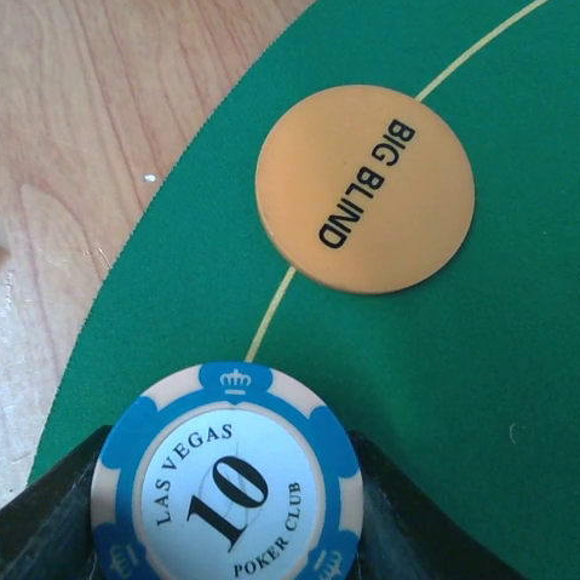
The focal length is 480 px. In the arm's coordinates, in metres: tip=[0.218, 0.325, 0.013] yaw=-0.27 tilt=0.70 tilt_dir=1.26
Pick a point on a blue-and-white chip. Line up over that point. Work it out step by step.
Blue-and-white chip: at (228, 477)
Where the gripper would land: (234, 448)
Error right in the picture: about -0.002 m
Error up in the picture: about -0.001 m
Picture right, in the arm's axes = (cos(yaw), sin(yaw)) = (cos(-0.27), sin(-0.27)) = (0.964, -0.267)
Picture up, in the arm's axes = (-sin(yaw), cos(yaw)) = (0.267, 0.964)
Move = error right * picture right + error up * picture up = -0.002 * (0.964, -0.267) + (-0.001) * (0.267, 0.964) = (-0.002, 0.000) m
New position = tip + move = (0.218, 0.325) + (-0.002, 0.000) = (0.216, 0.325) m
Distance to move = sqrt((-0.002)^2 + 0.000^2) = 0.002 m
Already lined up (within 0.02 m)? 0.002 < 0.02, so yes
